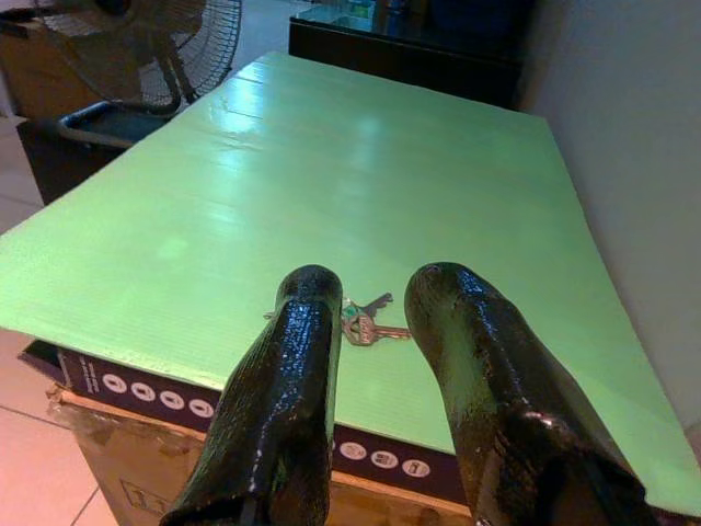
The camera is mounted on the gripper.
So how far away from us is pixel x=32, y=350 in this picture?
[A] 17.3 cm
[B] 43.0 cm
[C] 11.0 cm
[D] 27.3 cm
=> D
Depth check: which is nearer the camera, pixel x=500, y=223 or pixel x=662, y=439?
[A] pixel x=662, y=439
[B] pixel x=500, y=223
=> A
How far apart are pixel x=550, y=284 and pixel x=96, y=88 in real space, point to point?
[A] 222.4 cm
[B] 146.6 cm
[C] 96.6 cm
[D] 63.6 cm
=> C
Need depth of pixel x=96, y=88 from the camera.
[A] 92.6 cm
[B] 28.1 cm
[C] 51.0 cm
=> A
